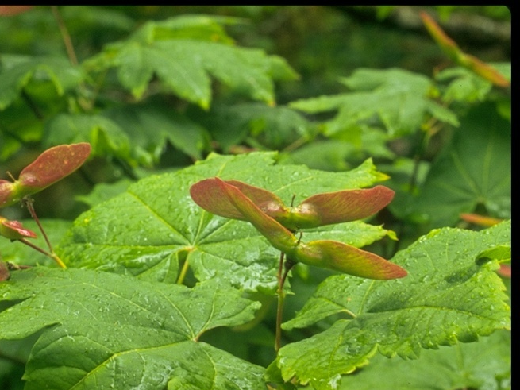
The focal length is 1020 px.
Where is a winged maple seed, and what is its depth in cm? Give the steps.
Location: (302, 217)
Opposite edges: (190, 188), (406, 272)
Apparent size = sqrt((406 - 190)^2 + (272 - 188)^2) = 232 px
True size ≈ 6.2 cm
Depth = focal length * true size / apparent size = 1020 * 6.2 / 232 = 27.3 cm
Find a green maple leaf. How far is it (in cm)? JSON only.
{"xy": [114, 336], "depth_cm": 27.9}
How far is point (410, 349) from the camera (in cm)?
26.8
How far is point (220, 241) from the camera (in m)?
0.333
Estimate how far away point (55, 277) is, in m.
0.305
